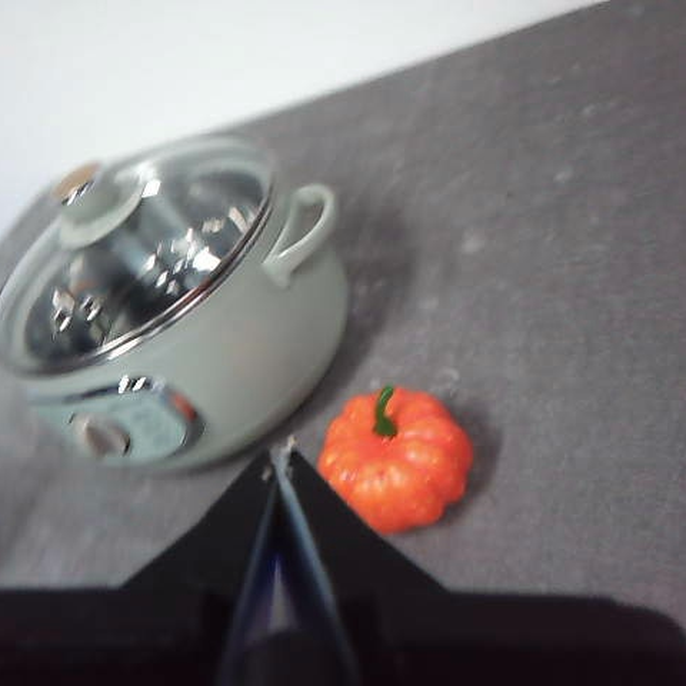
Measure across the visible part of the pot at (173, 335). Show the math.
Physical size ≈ 21.1 cm
Opposite edges: (73, 173), (285, 417)
Apparent size = √((285 − 73)² + (417 − 173)²) = 323 px
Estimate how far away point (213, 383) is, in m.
0.392
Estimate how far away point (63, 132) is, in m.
0.973
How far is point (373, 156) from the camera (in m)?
0.654
